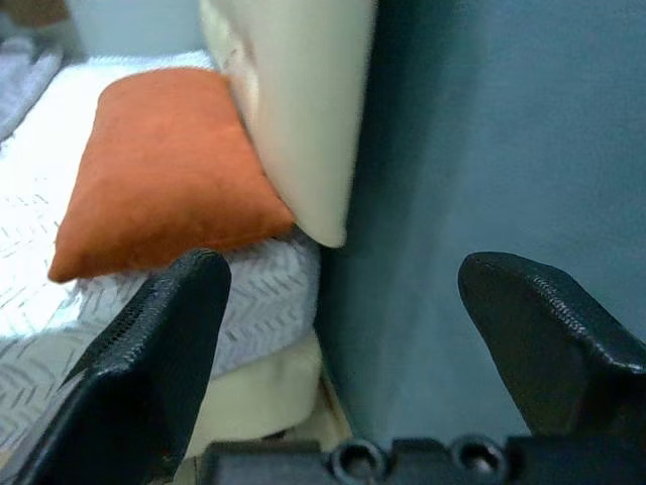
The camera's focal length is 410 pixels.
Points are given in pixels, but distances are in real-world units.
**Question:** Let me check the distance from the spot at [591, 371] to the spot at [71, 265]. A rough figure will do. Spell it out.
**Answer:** Forty-four centimetres

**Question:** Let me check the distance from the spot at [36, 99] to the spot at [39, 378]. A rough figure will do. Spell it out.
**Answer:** Sixty-seven centimetres

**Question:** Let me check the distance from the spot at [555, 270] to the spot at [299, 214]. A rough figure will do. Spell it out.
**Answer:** Thirty-seven centimetres

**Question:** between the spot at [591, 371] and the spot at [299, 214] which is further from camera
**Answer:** The spot at [299, 214]

